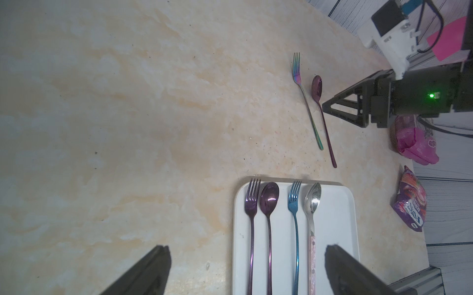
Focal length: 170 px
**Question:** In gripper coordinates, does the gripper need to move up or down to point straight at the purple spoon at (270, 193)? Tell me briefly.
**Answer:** Move down.

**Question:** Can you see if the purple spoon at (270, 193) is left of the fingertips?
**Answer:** no

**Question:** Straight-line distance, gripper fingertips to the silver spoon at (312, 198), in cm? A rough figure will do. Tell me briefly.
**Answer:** Around 27 cm, I'd say.

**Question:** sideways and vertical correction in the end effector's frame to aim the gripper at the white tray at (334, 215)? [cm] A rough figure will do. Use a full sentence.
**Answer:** It's 21 cm to the right and 19 cm down in the gripper's frame.

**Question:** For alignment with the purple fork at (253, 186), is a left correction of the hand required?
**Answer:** no

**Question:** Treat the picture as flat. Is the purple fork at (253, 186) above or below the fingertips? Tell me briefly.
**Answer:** In the picture, the purple fork at (253, 186) is above the fingertips.

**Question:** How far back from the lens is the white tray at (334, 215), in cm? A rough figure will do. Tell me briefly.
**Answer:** It's roughly 36 cm from the lens.

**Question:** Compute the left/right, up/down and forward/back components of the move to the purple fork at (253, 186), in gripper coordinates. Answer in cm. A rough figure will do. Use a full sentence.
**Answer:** It's 2 cm to the right, 8 cm down and 16 cm forward in the gripper's frame.

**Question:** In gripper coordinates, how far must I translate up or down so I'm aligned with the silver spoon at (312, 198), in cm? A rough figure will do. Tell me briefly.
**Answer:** Move 13 cm down.

